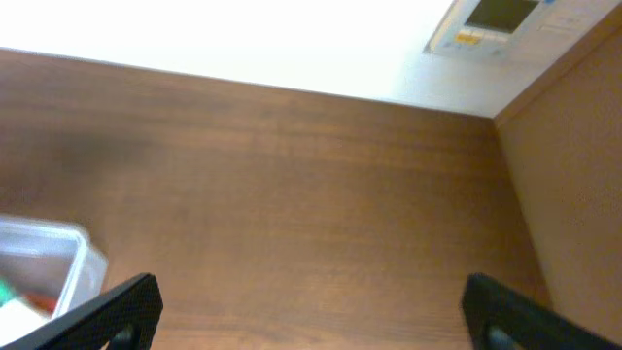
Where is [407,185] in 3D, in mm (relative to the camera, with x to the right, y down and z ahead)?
(172, 19, 546)

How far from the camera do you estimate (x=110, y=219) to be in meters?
0.426

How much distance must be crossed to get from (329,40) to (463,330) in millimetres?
482

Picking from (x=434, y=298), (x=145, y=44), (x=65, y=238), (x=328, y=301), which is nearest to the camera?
(x=65, y=238)

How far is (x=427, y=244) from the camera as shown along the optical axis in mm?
500

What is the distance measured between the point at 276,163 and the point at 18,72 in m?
0.437

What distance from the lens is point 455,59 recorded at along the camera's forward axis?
0.538m

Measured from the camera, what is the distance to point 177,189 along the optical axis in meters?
0.464

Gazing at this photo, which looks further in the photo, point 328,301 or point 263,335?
point 328,301

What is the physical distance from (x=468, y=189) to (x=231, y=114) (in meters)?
0.442

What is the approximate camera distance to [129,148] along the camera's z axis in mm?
479

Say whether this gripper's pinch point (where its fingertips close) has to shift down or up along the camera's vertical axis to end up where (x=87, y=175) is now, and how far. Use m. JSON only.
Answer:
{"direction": "up", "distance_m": 0.033}

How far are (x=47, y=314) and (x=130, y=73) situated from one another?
0.381m

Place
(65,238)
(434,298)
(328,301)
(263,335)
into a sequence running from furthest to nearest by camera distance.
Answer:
(434,298) > (328,301) > (263,335) > (65,238)

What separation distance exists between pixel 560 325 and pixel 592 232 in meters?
0.554

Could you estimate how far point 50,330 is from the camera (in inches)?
2.46

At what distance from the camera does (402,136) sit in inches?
23.41

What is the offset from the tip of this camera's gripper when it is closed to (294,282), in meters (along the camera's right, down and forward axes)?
(-0.018, 0.114, 0.340)

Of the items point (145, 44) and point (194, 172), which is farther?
point (145, 44)

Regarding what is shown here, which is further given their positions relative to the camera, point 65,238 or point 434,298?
point 434,298

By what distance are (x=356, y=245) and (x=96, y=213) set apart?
1.207ft

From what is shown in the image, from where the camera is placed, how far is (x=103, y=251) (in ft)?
1.333

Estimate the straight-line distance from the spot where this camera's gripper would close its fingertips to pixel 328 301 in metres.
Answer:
0.366

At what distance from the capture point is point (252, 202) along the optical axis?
0.476 meters

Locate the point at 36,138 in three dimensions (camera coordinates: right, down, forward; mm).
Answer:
(-398, -52, 458)

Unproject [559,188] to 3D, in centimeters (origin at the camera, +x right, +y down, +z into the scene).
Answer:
(41.7, 2.3, 51.8)

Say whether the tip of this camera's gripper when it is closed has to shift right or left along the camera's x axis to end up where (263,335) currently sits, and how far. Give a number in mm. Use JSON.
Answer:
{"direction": "left", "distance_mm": 56}
